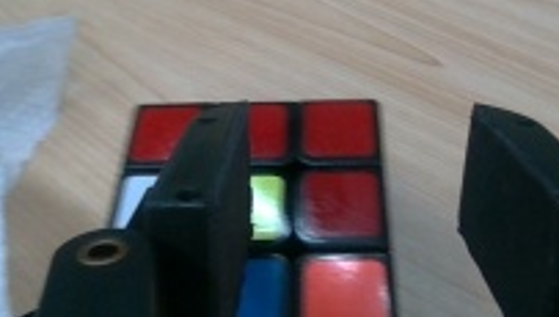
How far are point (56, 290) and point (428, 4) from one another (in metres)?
0.20

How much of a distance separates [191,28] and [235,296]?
16.6 cm

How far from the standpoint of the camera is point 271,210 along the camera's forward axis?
10.4 cm

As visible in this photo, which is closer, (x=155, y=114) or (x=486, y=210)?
(x=486, y=210)

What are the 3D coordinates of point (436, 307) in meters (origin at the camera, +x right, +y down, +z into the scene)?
(0.042, 0.040, 0.162)

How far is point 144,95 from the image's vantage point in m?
0.22

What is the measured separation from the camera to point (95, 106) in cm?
21.4

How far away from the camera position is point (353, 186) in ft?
0.37

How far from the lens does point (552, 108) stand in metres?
0.20

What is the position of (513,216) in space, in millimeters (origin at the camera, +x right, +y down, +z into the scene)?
(34, 8, 85)

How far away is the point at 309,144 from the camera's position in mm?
114

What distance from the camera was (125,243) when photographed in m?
0.07

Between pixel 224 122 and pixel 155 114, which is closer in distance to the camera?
pixel 224 122

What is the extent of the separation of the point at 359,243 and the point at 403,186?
81mm

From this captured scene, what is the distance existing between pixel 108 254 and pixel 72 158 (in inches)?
5.56

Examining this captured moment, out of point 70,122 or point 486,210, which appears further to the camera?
point 70,122

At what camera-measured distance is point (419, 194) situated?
0.18 metres

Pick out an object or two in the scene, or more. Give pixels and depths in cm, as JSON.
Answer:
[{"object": "cube", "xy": [323, 210], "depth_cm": 10.1}]
